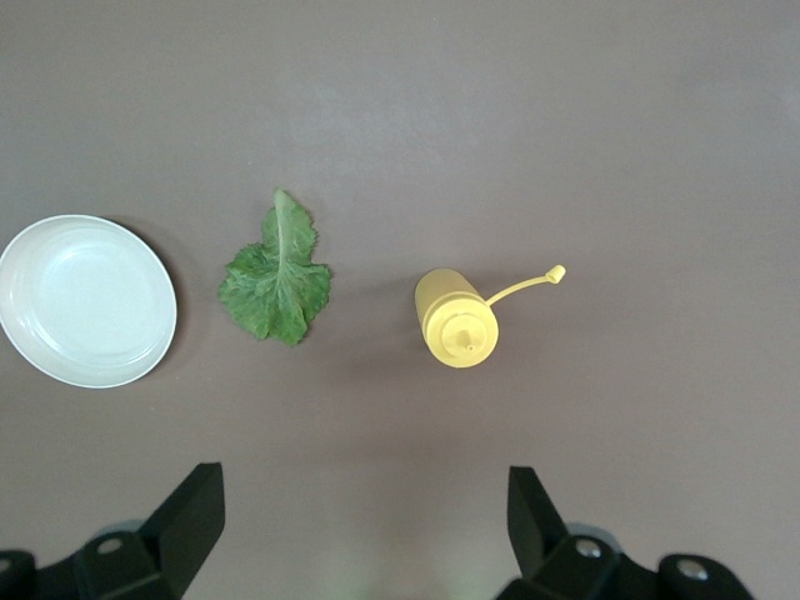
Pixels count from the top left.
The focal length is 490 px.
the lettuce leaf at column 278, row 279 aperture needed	11.2 centimetres
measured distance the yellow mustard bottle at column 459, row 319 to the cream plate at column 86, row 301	44.1 centimetres
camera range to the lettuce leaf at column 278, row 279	54.0 centimetres
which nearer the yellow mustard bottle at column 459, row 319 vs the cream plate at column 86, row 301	the yellow mustard bottle
